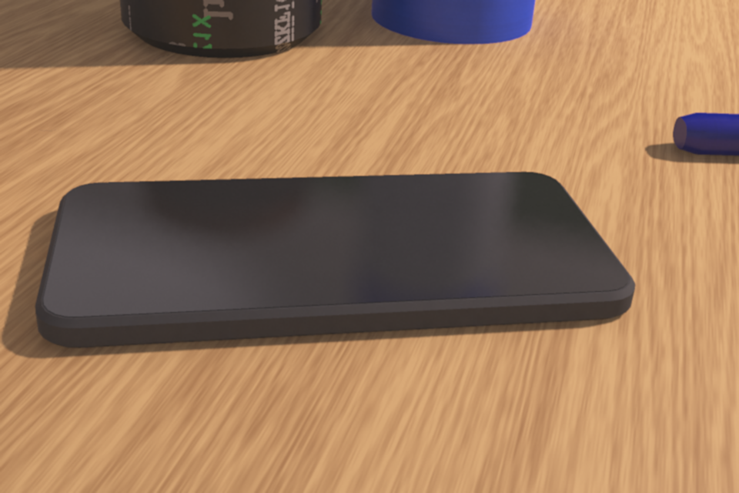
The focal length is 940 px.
Need depth of the phone at column 321, row 258 from the camera. In millimetres, please.
Answer: 235 mm
Which is at a greater distance from the camera, the spot at column 75, row 421 or the spot at column 213, row 210?
Answer: the spot at column 213, row 210
How far does the phone at column 321, row 258 sit from the spot at column 282, row 187 (millimetres)?
Answer: 40 mm
the depth at the spot at column 296, row 27 (millimetres)?
Answer: 385 mm
Report the point-to-point distance between the spot at column 75, row 421 and the spot at column 296, row 27. In millimetres, please.
Answer: 233 mm
Give the depth of the spot at column 108, row 246 relative to the camera. In millimetres, please.
Answer: 234 mm
At what distance from the camera does the spot at column 282, row 187 appear (millimetres)?
Answer: 267 mm
Need depth of the spot at column 182, row 273 from the camera. In millimetres, please.
Answer: 225 mm
